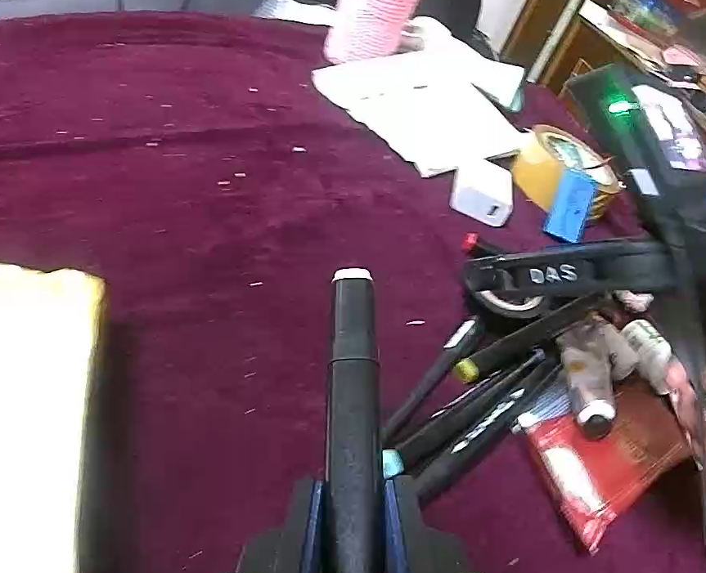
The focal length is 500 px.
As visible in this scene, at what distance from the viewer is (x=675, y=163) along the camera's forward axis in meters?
0.194

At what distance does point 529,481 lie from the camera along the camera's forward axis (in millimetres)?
262

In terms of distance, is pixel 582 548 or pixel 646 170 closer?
pixel 646 170

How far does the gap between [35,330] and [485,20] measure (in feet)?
6.121

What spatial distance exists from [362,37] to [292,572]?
54.2 cm

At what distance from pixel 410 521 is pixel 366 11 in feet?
1.724

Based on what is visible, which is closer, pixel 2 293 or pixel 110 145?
pixel 2 293

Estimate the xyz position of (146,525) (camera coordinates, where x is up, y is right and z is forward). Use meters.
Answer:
(-0.102, -0.092, 0.190)

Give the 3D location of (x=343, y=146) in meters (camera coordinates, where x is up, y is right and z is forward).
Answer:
(0.122, -0.008, 0.427)

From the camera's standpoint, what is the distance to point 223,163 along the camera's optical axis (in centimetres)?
36.7

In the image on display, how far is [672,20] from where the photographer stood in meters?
0.986

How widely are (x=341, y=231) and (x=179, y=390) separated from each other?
16.5 cm

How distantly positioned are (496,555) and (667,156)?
0.708 feet

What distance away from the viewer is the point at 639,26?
1.013 metres

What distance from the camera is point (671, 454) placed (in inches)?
11.21

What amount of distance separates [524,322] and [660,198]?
0.486 ft

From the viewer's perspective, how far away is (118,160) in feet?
1.112

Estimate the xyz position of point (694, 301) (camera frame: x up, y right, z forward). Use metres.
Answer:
(-0.001, 0.147, 0.182)

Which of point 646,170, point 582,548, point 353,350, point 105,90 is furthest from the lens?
point 105,90

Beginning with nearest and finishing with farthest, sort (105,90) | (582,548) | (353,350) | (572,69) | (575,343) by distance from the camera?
(353,350) < (582,548) < (575,343) < (105,90) < (572,69)

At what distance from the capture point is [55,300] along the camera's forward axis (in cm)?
22.3

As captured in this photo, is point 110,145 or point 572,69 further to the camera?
point 572,69

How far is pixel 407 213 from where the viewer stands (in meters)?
0.389
